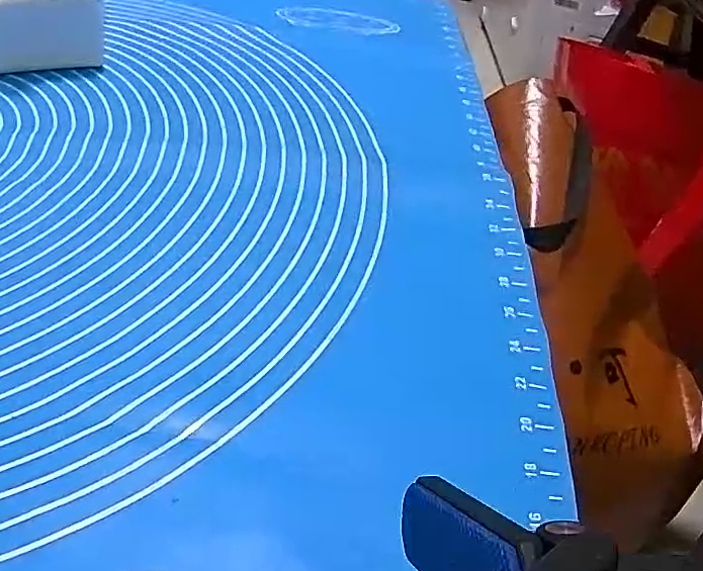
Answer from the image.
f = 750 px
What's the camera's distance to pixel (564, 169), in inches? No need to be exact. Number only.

26

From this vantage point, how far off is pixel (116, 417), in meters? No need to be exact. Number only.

0.22

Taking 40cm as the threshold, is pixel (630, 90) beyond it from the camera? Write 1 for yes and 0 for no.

1

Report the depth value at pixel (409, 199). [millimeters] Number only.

345

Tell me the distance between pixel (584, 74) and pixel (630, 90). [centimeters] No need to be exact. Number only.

7

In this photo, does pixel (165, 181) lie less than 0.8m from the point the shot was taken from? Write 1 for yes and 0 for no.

1

